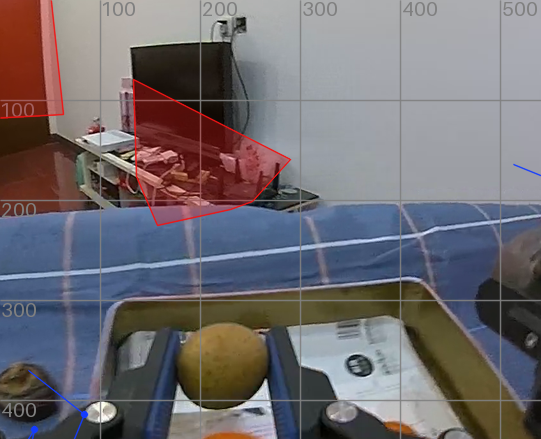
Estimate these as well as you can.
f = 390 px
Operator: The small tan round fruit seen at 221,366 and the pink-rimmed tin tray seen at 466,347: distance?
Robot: Best guess: 17 centimeters.
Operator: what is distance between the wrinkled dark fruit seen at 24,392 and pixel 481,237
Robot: It's about 37 centimeters.
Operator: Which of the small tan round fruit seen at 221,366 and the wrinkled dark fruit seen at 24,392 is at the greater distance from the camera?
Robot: The wrinkled dark fruit is farther.
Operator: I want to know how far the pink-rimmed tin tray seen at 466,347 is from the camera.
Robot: Maybe 20 centimeters.
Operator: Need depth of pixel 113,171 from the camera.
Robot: Around 194 centimeters.
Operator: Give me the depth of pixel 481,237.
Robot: Approximately 32 centimeters.
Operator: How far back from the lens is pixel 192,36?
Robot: Close to 176 centimeters.
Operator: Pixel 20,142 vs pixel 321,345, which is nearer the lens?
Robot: Pixel 321,345 sits closer.
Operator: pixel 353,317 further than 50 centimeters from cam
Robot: No.
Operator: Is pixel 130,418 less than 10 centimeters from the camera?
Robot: Yes.
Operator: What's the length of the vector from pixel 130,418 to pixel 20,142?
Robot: Somewhere around 450 centimeters.
